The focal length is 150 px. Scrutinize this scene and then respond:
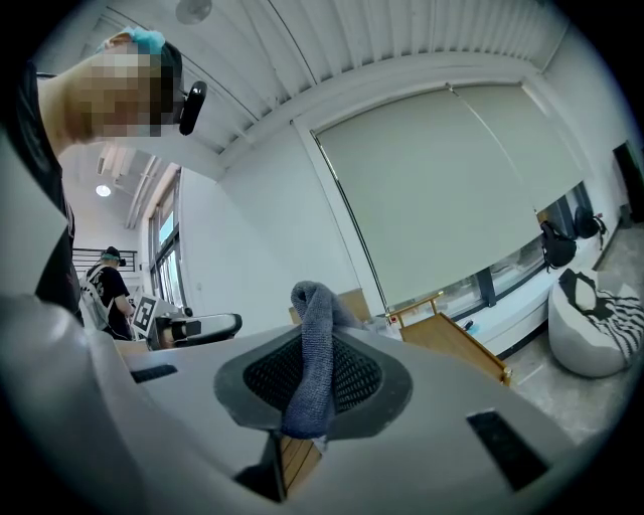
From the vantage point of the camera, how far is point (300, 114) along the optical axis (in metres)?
1.262

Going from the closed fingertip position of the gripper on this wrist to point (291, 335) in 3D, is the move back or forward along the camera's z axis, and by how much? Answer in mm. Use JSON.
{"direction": "back", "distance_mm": 23}

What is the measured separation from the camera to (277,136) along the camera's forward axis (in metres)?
1.358

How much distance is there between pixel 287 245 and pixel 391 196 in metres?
0.962

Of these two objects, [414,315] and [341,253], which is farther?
[414,315]

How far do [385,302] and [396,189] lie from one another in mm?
928

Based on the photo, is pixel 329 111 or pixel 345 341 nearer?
pixel 345 341

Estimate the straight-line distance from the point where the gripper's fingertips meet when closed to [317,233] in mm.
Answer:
1066

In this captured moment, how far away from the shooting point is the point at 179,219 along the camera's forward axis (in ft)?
6.809

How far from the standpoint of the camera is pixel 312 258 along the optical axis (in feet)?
3.804

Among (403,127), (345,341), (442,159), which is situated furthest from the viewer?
(403,127)

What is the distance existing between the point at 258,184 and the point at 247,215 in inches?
13.20

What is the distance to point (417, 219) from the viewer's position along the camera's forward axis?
106.3 centimetres

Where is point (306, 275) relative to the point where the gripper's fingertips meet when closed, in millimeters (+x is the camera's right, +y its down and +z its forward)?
(-93, 124, 1065)

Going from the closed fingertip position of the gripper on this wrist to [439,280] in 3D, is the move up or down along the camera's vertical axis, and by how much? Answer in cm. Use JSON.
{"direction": "down", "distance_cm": 16.0}

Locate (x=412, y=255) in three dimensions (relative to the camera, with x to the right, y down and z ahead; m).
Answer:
(0.719, 0.027, 1.068)

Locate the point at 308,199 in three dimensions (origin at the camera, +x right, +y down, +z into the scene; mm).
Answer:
(-88, -432, 1198)

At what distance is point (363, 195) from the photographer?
1.224 metres

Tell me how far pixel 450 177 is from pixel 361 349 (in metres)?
1.552

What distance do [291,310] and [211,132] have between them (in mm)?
2068

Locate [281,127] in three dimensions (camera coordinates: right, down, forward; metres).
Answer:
(-0.408, -1.349, 1.334)

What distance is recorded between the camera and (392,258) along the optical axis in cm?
112.3

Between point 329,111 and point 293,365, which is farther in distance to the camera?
point 329,111

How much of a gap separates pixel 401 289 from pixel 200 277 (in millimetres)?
2331

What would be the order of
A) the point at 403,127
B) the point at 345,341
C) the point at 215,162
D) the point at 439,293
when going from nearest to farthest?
the point at 345,341 → the point at 439,293 → the point at 403,127 → the point at 215,162

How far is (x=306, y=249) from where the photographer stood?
118.3 cm

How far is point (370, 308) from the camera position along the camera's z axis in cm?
96.0
